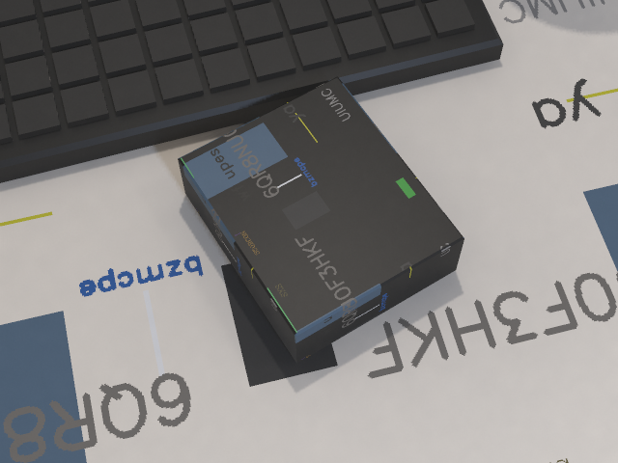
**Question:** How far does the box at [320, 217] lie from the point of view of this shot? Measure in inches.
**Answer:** 14.6

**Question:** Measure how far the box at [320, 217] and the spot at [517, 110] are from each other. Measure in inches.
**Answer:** 4.2

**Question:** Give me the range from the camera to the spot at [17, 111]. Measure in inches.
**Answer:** 15.9

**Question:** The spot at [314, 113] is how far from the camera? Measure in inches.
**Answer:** 15.4

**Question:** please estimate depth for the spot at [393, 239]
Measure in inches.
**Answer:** 14.4

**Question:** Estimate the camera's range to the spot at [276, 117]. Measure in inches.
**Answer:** 15.4

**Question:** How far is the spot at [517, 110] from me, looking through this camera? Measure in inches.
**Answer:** 16.7

